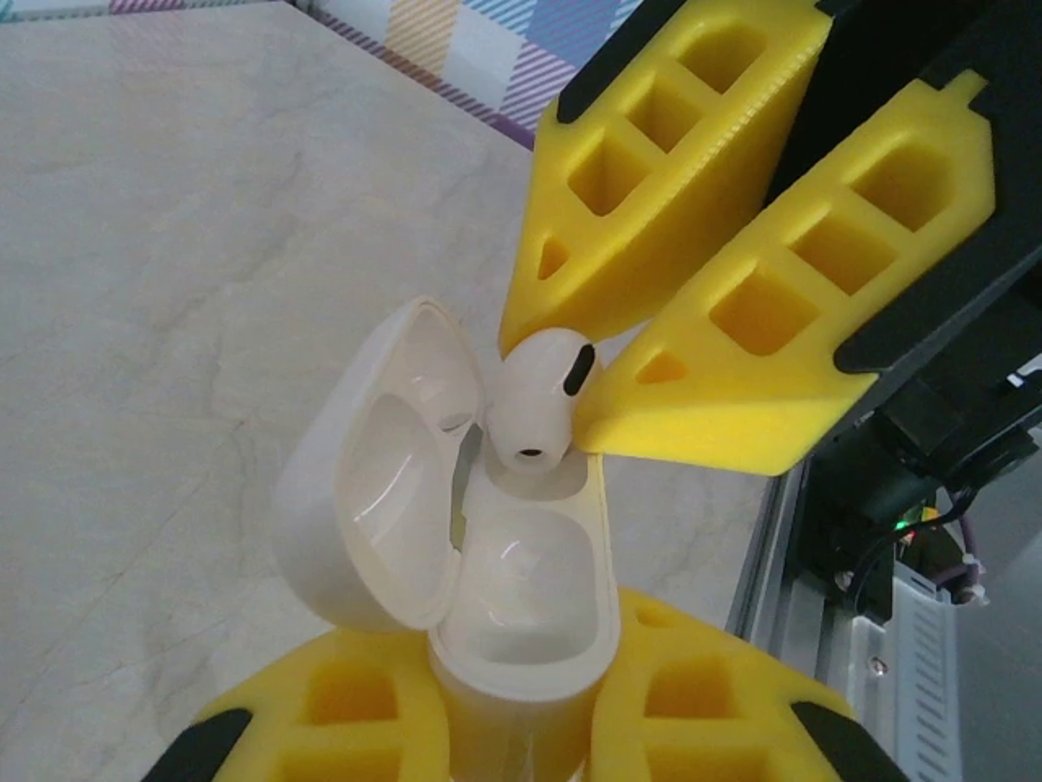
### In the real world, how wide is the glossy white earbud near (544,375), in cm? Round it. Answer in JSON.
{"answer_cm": 1}

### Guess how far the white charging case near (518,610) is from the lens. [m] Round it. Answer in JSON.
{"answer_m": 0.07}

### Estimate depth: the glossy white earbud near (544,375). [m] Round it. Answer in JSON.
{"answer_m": 0.09}

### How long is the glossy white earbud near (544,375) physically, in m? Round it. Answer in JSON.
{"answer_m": 0.02}

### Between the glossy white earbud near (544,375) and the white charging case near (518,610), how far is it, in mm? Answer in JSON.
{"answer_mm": 32}

